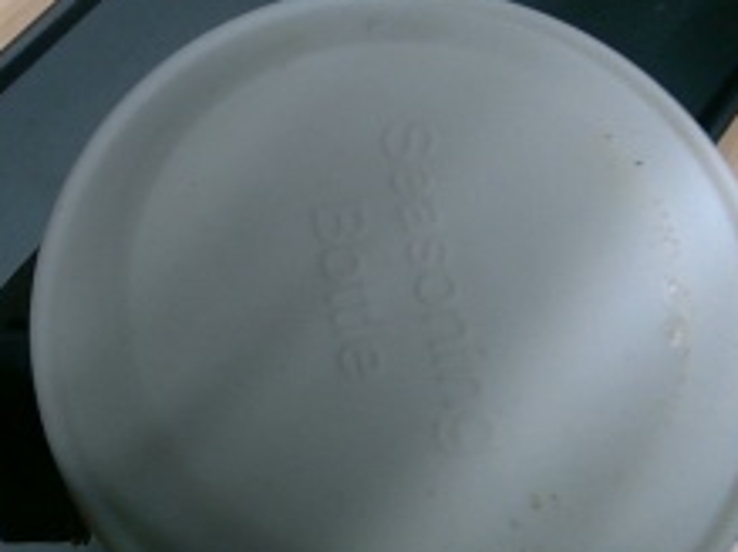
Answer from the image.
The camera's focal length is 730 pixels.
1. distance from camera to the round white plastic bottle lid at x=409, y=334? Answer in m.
about 0.075 metres
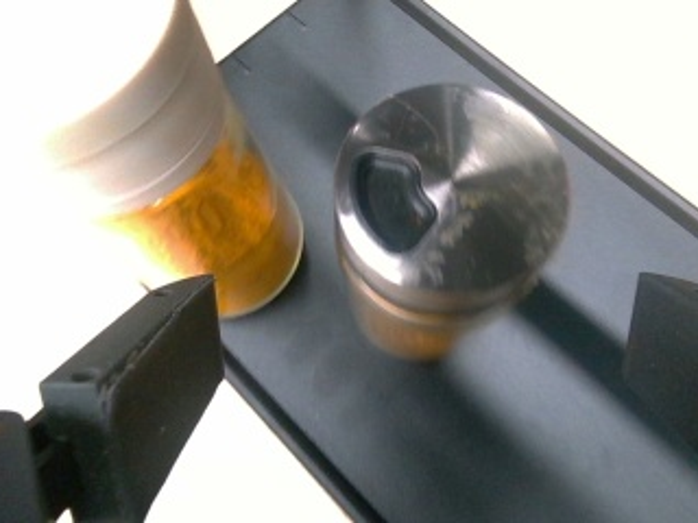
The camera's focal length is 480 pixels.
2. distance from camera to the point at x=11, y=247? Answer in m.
about 0.279 metres
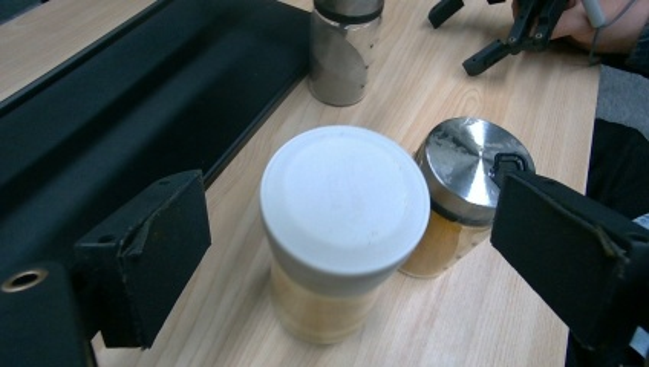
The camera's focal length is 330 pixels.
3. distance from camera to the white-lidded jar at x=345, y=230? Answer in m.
about 0.113 metres
